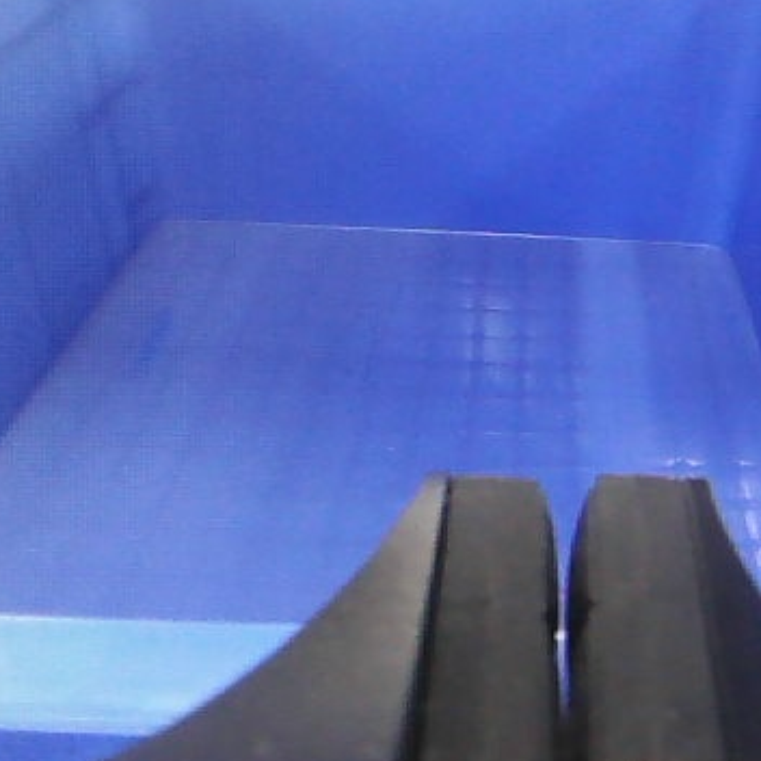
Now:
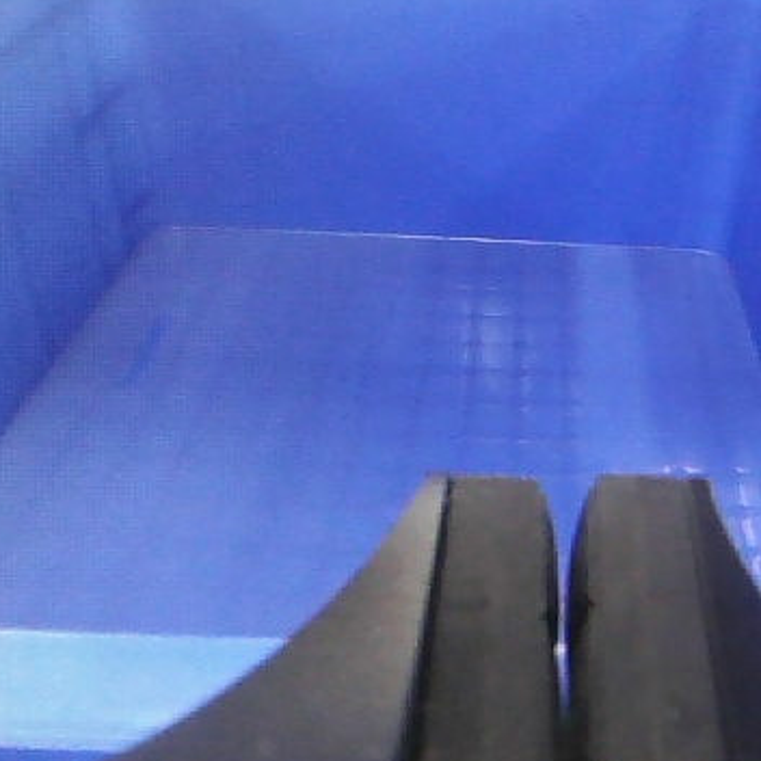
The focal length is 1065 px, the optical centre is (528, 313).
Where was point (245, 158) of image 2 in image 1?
[249, 153]
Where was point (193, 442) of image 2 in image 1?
[198, 435]
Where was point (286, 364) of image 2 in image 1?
[290, 357]
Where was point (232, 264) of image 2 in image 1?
[236, 258]
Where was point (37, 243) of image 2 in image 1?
[43, 237]
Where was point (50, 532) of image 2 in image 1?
[57, 525]
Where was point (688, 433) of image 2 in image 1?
[691, 426]
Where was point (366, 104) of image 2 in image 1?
[369, 99]
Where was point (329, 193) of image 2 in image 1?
[333, 187]
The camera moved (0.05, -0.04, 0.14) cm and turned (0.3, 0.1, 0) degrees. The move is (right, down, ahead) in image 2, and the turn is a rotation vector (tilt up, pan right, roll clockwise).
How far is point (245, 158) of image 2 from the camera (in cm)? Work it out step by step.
In image 1: (249, 153)
Lens distortion: small
Without the rotation = (249, 153) rotated by (-0.3, -0.1, 0) degrees = (247, 159)
Parallax in x = 247 - 245 = 2 px, too small to triangulate
Depth ≈ 51.2 cm
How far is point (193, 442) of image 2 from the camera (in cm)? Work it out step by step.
In image 1: (198, 435)
Lens distortion: small
Without the rotation = (198, 435) rotated by (-0.3, -0.1, 0) degrees = (196, 441)
Parallax in x = 196 - 193 = 3 px, too small to triangulate
Depth ≈ 39.7 cm
